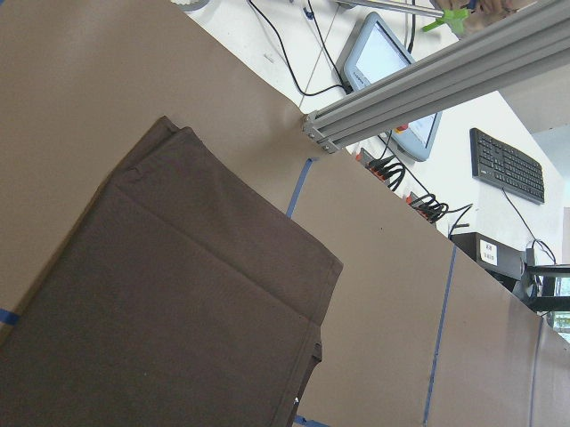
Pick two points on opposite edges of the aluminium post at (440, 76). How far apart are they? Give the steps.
Real size ≈ 6.4 cm
Edges: (432, 54), (452, 106)
Size in the image = √((452 − 432)² + (106 − 54)²) = 56 px
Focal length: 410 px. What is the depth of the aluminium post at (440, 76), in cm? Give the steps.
Depth = focal length × real size ÷ size in the image = 410 × 6.4 ÷ 56 = 46.9 cm
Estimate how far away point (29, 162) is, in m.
0.396
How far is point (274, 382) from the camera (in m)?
0.529
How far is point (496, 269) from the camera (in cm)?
100.6
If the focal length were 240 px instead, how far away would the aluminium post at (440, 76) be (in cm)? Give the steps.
Depth = focal length × real size ÷ size in the image = 240 × 6.4 ÷ 56 = 27.4 cm
